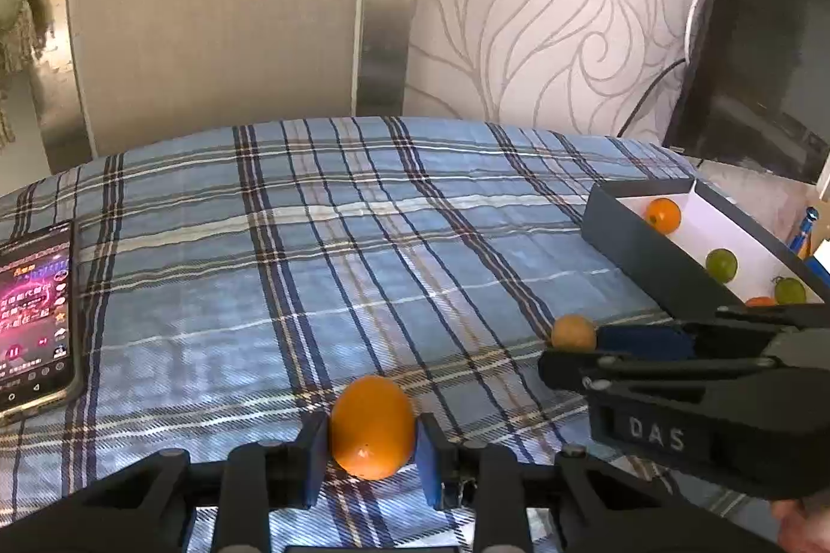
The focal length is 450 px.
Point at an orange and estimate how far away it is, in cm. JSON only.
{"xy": [372, 418], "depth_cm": 14.0}
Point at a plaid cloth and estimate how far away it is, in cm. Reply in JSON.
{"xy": [265, 266], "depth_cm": 24.4}
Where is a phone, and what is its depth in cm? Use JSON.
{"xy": [23, 352], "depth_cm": 17.5}
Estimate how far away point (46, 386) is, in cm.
16.4
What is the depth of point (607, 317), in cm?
23.3
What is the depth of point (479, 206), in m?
0.31
